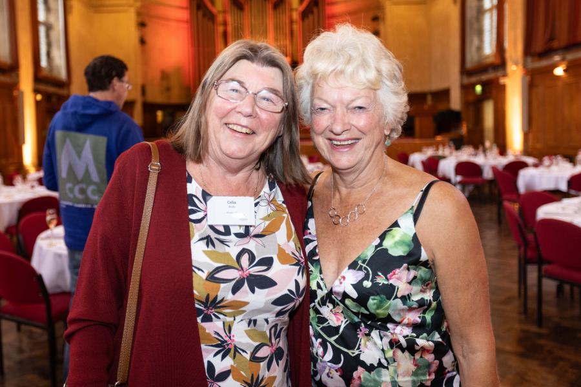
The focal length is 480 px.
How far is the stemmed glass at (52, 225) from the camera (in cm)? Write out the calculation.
Opposite edges: (52, 208), (52, 238)
Physical span ≈ 21.7 cm
Span in the image = 238 − 208 = 30 px
Distance from the camera = focal length × physical span / span in the image = 480 × 21.7 / 30 = 347.2 cm
